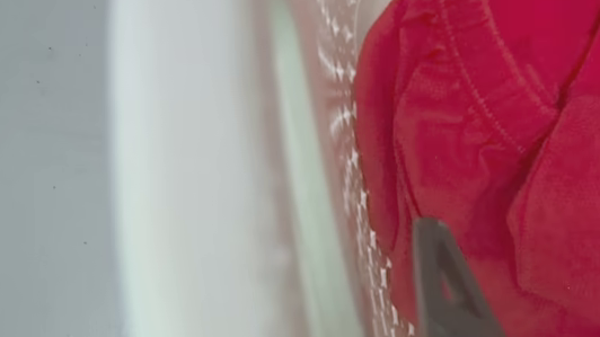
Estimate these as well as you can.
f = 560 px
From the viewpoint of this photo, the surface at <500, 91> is 15.7 cm away.
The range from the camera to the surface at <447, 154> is 16.6 cm.
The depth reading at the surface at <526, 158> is 15.5 cm.
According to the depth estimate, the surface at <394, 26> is 18.2 cm from the camera.
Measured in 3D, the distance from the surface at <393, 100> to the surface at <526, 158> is 4.7 cm.
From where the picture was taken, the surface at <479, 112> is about 16.1 cm away.
